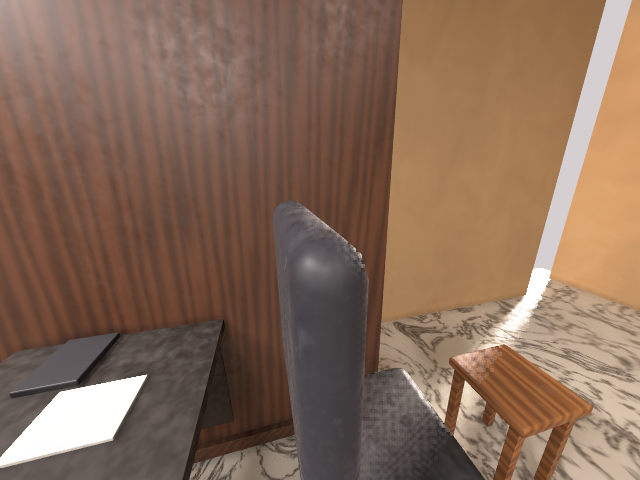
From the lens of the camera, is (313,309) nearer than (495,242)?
Yes

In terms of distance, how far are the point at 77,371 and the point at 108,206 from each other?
0.521 meters

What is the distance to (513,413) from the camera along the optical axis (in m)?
0.830

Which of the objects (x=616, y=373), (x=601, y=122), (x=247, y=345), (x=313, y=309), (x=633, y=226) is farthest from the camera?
(x=601, y=122)

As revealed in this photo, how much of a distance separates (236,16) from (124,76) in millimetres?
384

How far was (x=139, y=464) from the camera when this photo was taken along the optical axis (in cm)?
49.0

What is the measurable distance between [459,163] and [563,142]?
3.588ft

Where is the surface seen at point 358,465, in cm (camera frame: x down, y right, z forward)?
(35.1, 6.0, 35.4)

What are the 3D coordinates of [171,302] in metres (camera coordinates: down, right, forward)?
(0.247, -0.587, 0.900)

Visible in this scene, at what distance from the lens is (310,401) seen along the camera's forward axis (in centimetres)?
28.9

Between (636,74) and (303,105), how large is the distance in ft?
10.987

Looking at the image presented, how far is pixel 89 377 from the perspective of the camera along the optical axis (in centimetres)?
70.5

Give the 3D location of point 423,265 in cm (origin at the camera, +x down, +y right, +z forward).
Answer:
(22.8, 92.5, 203.8)

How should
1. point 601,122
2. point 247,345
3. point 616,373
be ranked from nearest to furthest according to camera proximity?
point 247,345
point 616,373
point 601,122

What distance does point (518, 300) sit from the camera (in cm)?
240.2

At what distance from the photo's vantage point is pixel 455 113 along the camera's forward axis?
171.0cm

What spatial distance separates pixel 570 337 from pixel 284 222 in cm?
269.9

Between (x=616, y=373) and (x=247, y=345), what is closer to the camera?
(x=247, y=345)

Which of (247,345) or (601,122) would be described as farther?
(601,122)

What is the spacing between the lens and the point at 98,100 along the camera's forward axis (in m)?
0.682

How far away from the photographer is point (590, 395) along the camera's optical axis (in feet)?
4.587

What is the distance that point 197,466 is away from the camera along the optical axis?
1.103m

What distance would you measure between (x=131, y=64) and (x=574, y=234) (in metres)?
3.970
